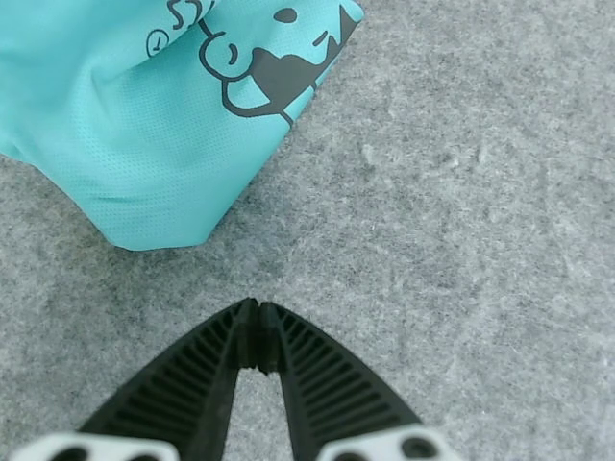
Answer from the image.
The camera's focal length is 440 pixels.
Input: Using depth, how far is the dark cartoon drawing at (258, 60) from the spot at (559, 377)?
Output: Approximately 18.4 centimetres.
Input: Work out how far the dark cartoon drawing at (258, 60) is from the camera's viewpoint.
Output: 18.7 centimetres, roughly.
Input: Who's farther from the camera here, the spot at (206, 435) or the spot at (337, 120)?
Output: I'd go with the spot at (337, 120).
Input: What's the z-distance of the spot at (559, 377) from the camera?
Output: Maybe 18.2 centimetres.
